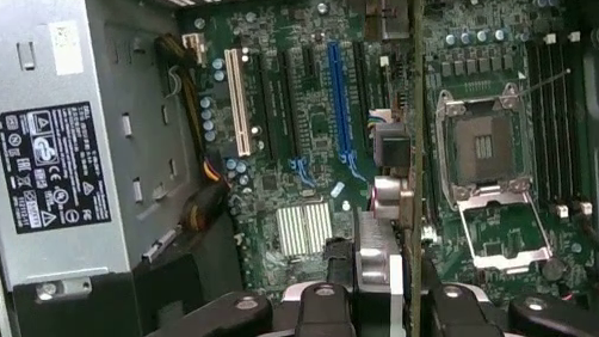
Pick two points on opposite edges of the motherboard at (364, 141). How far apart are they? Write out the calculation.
Actual size ≈ 31.2 cm
Endpoints: (212, 161), (584, 114)
Size in pixels = √((584 - 212)² + (161 - 114)²) = 375 px
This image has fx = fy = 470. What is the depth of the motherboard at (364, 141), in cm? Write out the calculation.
Distance = focal length × actual size / size in pixels = 470 × 31.2 / 375 = 39.1 cm
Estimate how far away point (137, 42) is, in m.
0.30
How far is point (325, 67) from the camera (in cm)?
38.7
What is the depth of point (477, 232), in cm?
40.3
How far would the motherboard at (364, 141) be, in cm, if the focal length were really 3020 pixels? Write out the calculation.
Distance = focal length × actual size / size in pixels = 3020 × 31.2 / 375 = 251.3 cm
